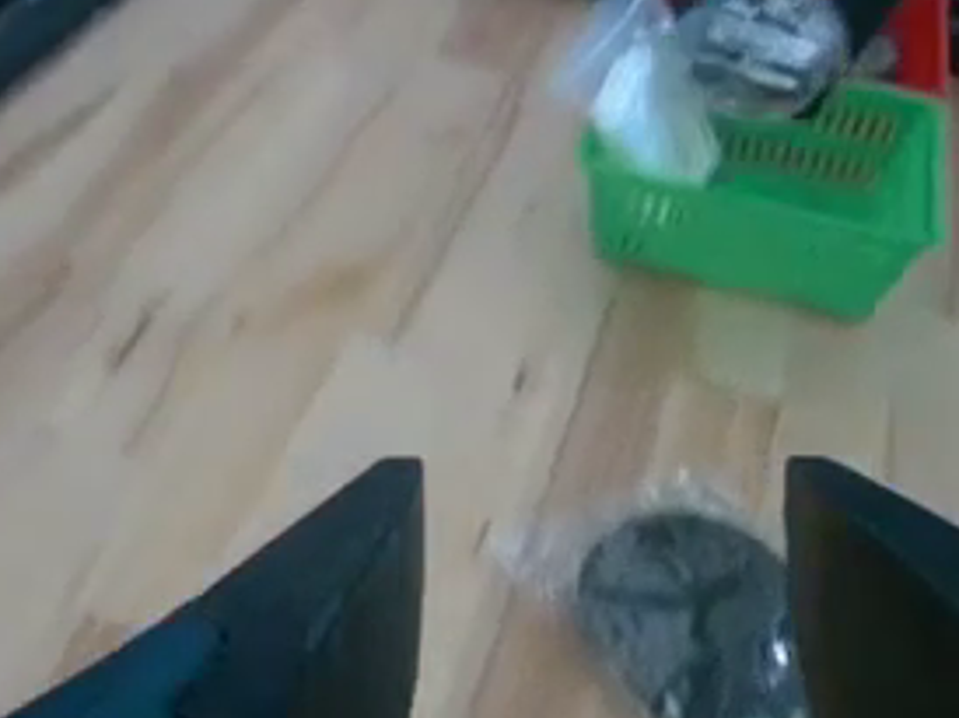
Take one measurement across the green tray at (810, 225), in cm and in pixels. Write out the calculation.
Actual size: about 14.6 cm
Edge pixels: (593, 201), (946, 201)
Size in the image = 946 - 593 = 353 px
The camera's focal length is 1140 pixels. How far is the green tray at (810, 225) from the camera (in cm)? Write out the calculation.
Distance from the camera = focal length * actual size / size in the image = 1140 * 14.6 / 353 = 47.2 cm
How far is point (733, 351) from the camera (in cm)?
47.9
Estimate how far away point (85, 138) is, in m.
0.547
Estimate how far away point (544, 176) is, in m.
0.556
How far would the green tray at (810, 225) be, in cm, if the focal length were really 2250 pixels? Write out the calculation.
Distance from the camera = focal length * actual size / size in the image = 2250 * 14.6 / 353 = 93.1 cm
